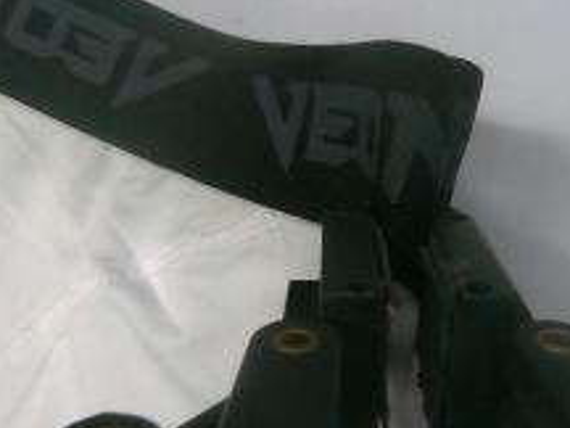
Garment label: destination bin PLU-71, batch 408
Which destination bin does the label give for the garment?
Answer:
PLU-71
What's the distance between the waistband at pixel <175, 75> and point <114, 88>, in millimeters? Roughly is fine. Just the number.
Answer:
13
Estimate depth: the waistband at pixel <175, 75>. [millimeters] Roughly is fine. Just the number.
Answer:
123
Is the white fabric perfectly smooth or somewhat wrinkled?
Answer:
The white fabric is somewhat wrinkled.
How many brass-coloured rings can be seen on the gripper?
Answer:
Two
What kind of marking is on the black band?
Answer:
Large grey lettering
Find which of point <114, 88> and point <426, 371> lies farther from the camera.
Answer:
point <114, 88>
